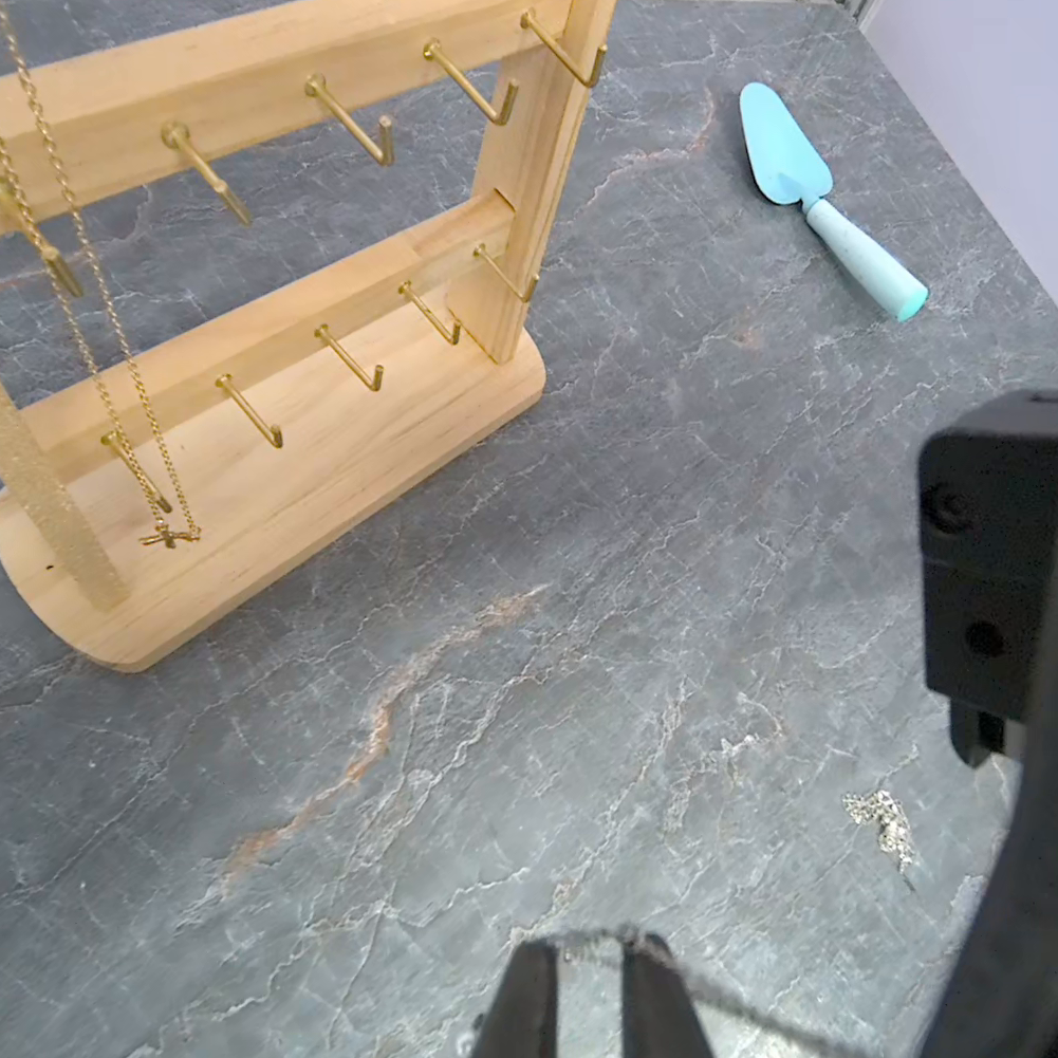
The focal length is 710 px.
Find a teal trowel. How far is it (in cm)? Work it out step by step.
Pixel: (790, 168)
Opposite edges: (740, 104), (905, 319)
Size in the image = sqrt((905 - 740)**2 + (319 - 104)**2) = 271 px
Real size ~ 19.3 cm
Distance from the camera = focal length * real size / size in the image = 710 * 19.3 / 271 = 50.6 cm
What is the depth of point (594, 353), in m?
0.41
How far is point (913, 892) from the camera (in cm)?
34.6
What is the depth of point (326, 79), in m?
0.19
